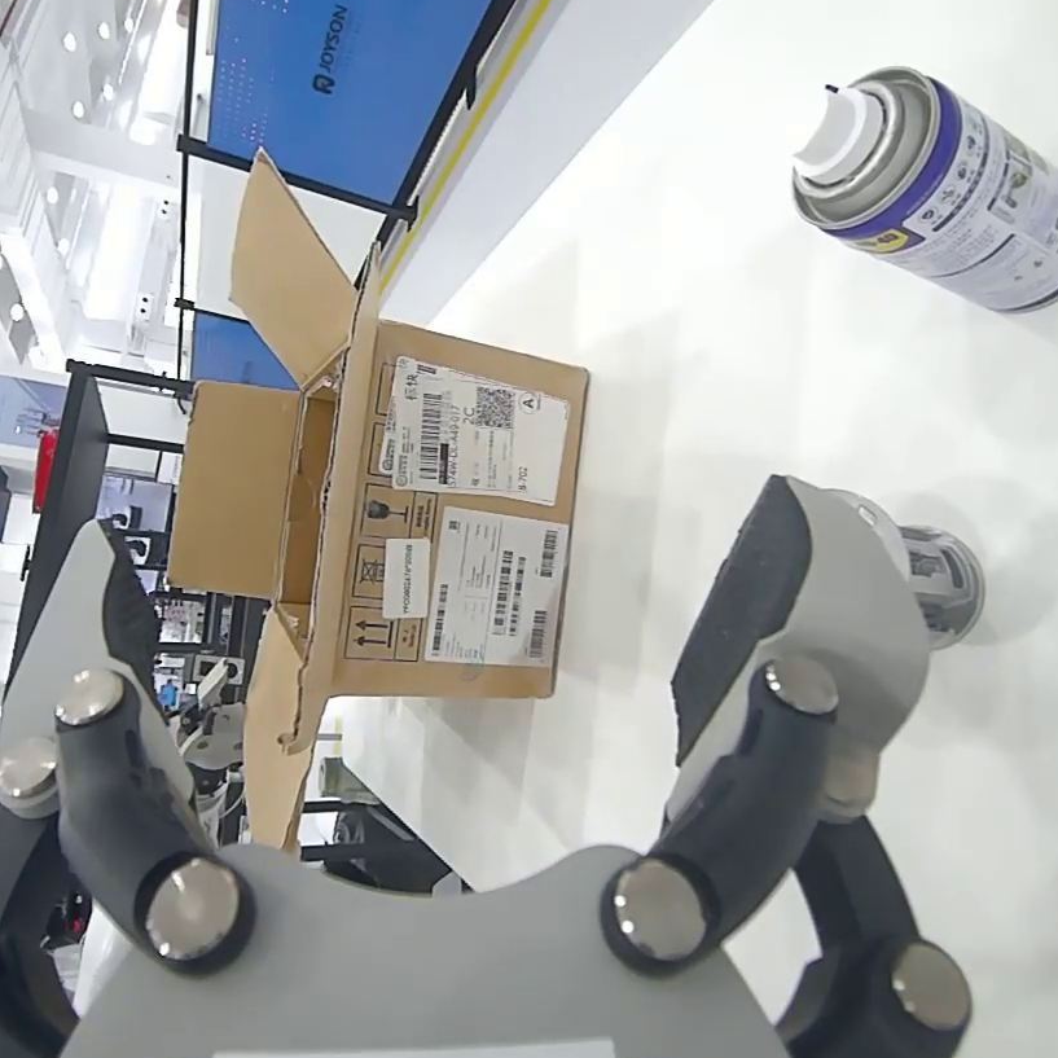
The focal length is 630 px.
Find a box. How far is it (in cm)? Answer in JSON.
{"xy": [398, 500], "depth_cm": 39.5}
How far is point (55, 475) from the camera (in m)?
0.96
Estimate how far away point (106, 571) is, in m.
0.10
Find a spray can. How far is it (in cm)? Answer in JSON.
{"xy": [904, 172], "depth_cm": 15.8}
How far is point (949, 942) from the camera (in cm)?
19.8
